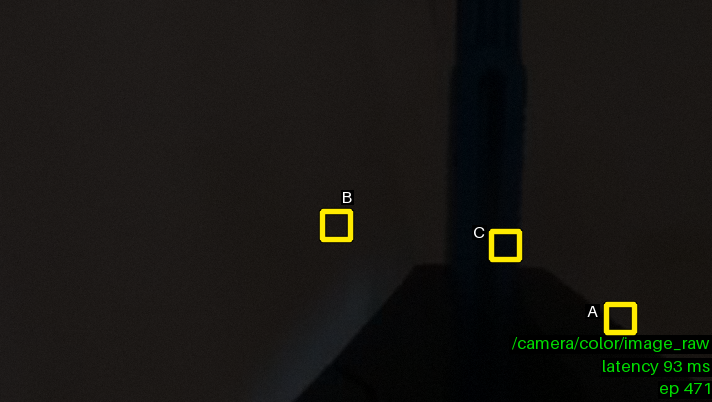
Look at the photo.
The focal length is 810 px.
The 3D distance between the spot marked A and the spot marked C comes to three inches.
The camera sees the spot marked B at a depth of seven inches.
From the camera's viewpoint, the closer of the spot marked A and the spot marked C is the spot marked C.
